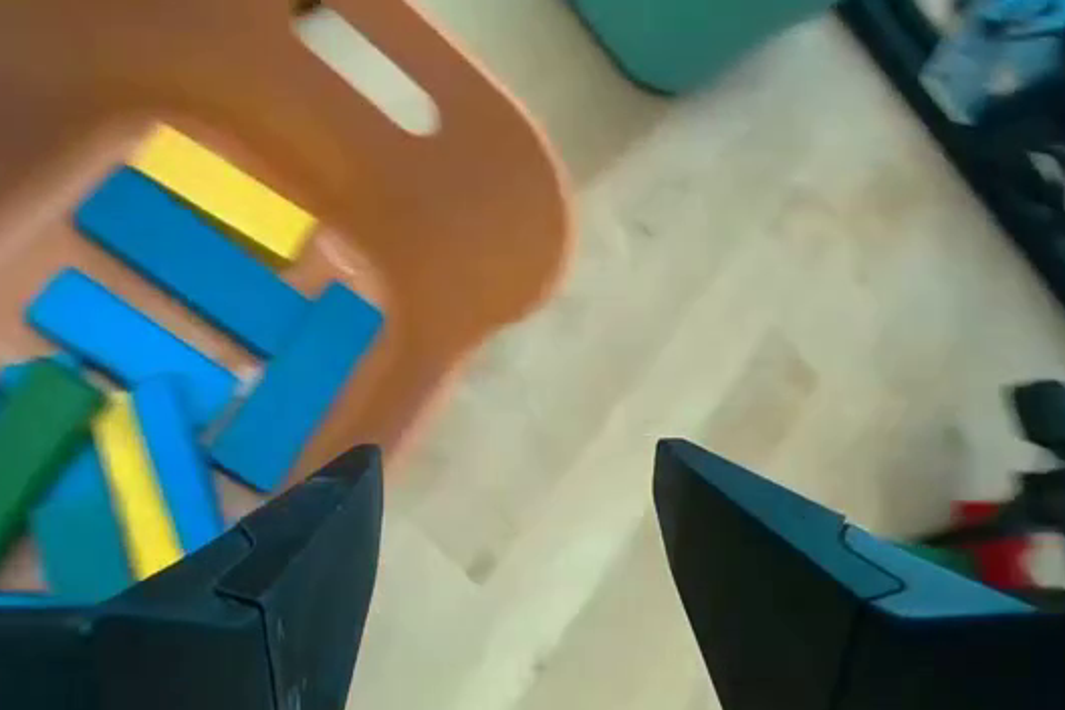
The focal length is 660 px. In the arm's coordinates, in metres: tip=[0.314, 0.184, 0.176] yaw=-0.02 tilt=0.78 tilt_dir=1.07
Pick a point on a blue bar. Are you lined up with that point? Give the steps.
Blue bar: at (134, 218)
Spot straight below the gripper: (300, 544)
Error right in the picture ~ -0.077 m
Error up in the picture ~ 0.118 m
Picture right, in the arm's axes = (cos(yaw), sin(yaw)) = (cos(-0.02), sin(-0.02)) = (1.000, -0.020)
Picture up, in the arm's axes = (-sin(yaw), cos(yaw)) = (0.020, 1.000)
Move = error right * picture right + error up * picture up = -0.077 * (1.000, -0.020) + 0.118 * (0.020, 1.000) = (-0.075, 0.120) m
Target = tip + move = (0.314, 0.184) + (-0.075, 0.120) = (0.239, 0.304) m
Distance to move = sqrt((-0.075)**2 + 0.120**2) = 0.142 m
Lined up (within 0.02 m)? 0.142 >= 0.02, so no
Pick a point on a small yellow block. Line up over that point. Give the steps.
Small yellow block: at (204, 180)
Spot straight below the gripper: (300, 544)
Error right in the picture ~ -0.054 m
Error up in the picture ~ 0.141 m
Picture right, in the arm's axes = (cos(yaw), sin(yaw)) = (cos(-0.02), sin(-0.02)) = (1.000, -0.020)
Picture up, in the arm's axes = (-sin(yaw), cos(yaw)) = (0.020, 1.000)
Move = error right * picture right + error up * picture up = -0.054 * (1.000, -0.020) + 0.141 * (0.020, 1.000) = (-0.051, 0.142) m
Target = tip + move = (0.314, 0.184) + (-0.051, 0.142) = (0.263, 0.326) m
Distance to move = sqrt((-0.051)**2 + 0.142**2) = 0.151 m
Lined up to begin with (within 0.02 m)? 0.151 >= 0.02, so no
